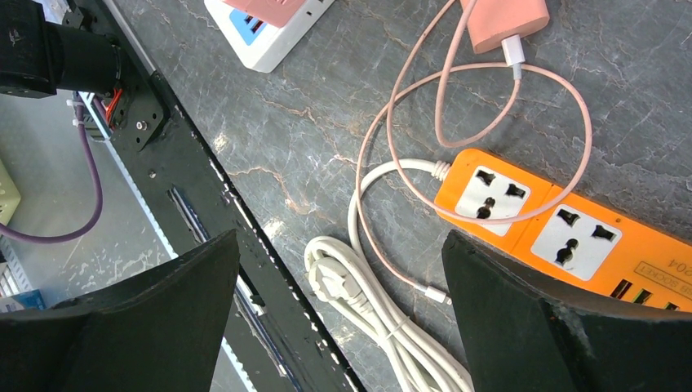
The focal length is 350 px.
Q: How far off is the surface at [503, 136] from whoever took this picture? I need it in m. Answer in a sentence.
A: In camera coordinates, the surface at [503, 136] has a depth of 0.235 m.
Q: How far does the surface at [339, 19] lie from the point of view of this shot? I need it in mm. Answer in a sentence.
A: From the viewpoint of this photo, the surface at [339, 19] is 275 mm away.
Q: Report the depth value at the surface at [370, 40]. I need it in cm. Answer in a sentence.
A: The surface at [370, 40] has a depth from the camera of 26.7 cm.
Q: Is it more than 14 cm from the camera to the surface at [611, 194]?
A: Yep
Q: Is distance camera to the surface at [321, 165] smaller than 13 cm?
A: Nope
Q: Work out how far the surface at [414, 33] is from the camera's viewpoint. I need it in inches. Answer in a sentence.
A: The z-distance from the camera to the surface at [414, 33] is 9.9 in.
